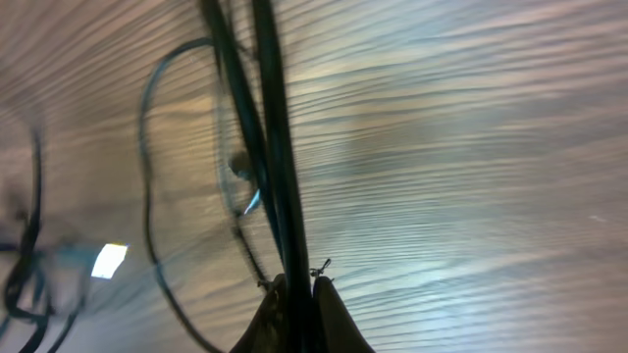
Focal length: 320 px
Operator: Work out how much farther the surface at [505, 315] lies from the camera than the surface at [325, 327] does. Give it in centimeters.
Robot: 18.1
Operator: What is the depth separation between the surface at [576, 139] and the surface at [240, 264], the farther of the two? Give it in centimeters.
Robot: 8.4
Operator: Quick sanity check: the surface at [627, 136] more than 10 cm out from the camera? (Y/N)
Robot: Y
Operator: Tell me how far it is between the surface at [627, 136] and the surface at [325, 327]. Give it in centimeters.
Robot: 24.3
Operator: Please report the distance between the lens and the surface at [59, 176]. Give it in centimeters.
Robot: 31.0
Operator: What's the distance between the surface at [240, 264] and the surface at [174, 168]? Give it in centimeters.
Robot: 10.4
